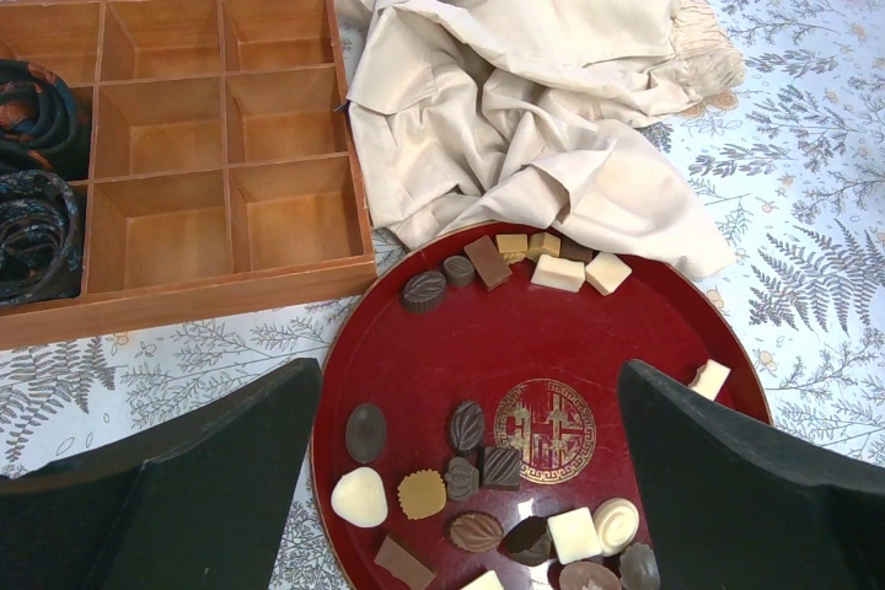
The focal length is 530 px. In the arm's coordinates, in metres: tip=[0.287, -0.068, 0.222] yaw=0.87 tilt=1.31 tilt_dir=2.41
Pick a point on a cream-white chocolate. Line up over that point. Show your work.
Cream-white chocolate: pixel (617, 519)
Going straight down, the gripper lands at: (440, 465)
Offset right in the image ≈ 0.110 m
Offset up in the image ≈ -0.033 m
Image right, in the arm's axes = (cos(yaw), sin(yaw)) = (cos(0.87), sin(0.87)) = (0.645, 0.764)
Image up, in the arm's axes = (-sin(yaw), cos(yaw)) = (-0.764, 0.645)
Move = offset right × image right + offset up × image up = 0.110 × (0.645, 0.764) + (-0.033) × (-0.764, 0.645) = (0.096, 0.063) m
New position = tip + move = (0.287, -0.068) + (0.096, 0.063) = (0.383, -0.005) m
Length of the move = √(0.096² + 0.063²) = 0.115 m
Lined up already (within 0.02 m)? 0.115 ≥ 0.02, so no
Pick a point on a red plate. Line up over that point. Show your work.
Red plate: pixel (523, 347)
Going straight down, the gripper lands at: (440, 465)
Offset right in the image ≈ 0.056 m
Offset up in the image ≈ 0.081 m
Image right, in the arm's axes = (cos(yaw), sin(yaw)) = (cos(0.87), sin(0.87)) = (0.645, 0.764)
Image up, in the arm's axes = (-sin(yaw), cos(yaw)) = (-0.764, 0.645)
Move = offset right × image right + offset up × image up = 0.056 × (0.645, 0.764) + 0.081 × (-0.764, 0.645) = (-0.026, 0.095) m
New position = tip + move = (0.287, -0.068) + (-0.026, 0.095) = (0.261, 0.027) m
Length of the move = √((-0.026)² + 0.095²) = 0.098 m
Lined up already (within 0.02 m)? 0.098 ≥ 0.02, so no
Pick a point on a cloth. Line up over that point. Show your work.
Cloth: pixel (16, 209)
Going straight down, the gripper lands at: (440, 465)
Offset right in the image ≈ -0.271 m
Offset up in the image ≈ 0.143 m
Image right, in the arm's axes = (cos(yaw), sin(yaw)) = (cos(0.87), sin(0.87)) = (0.645, 0.764)
Image up, in the arm's axes = (-sin(yaw), cos(yaw)) = (-0.764, 0.645)
Move = offset right × image right + offset up × image up = -0.271 × (0.645, 0.764) + 0.143 × (-0.764, 0.645) = (-0.284, -0.115) m
New position = tip + move = (0.287, -0.068) + (-0.284, -0.115) = (0.003, -0.183) m
Length of the move = √((-0.284)² + (-0.115)²) = 0.306 m
Lined up already (within 0.02 m)? 0.306 ≥ 0.02, so no
